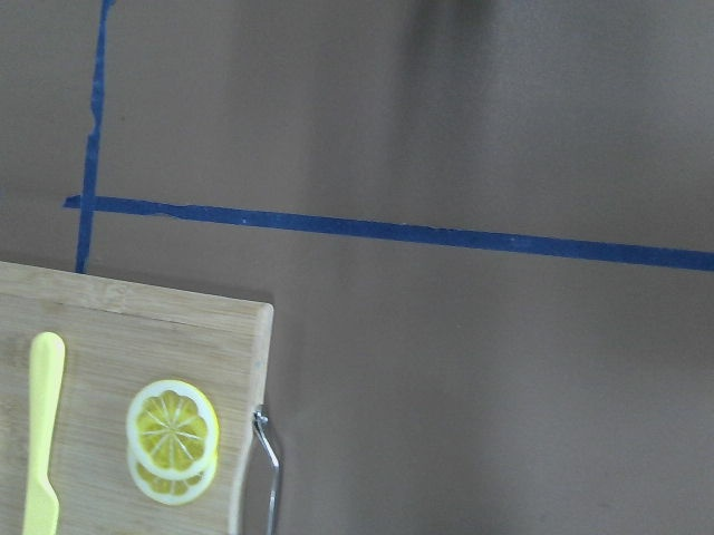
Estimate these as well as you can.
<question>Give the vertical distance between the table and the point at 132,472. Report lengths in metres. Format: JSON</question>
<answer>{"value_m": 0.021}</answer>
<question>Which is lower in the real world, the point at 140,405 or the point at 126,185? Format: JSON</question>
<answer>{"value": "point at 126,185"}</answer>
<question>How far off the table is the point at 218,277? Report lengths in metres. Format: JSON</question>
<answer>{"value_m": 0.000}</answer>
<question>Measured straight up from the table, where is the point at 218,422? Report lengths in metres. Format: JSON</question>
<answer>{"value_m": 0.018}</answer>
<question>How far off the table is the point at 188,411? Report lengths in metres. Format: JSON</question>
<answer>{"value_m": 0.023}</answer>
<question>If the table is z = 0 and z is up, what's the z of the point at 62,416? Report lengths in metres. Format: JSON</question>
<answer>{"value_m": 0.017}</answer>
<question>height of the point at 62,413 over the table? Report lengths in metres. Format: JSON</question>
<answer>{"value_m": 0.017}</answer>
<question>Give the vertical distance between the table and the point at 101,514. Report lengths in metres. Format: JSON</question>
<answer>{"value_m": 0.018}</answer>
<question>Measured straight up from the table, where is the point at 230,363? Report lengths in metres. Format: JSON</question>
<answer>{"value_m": 0.017}</answer>
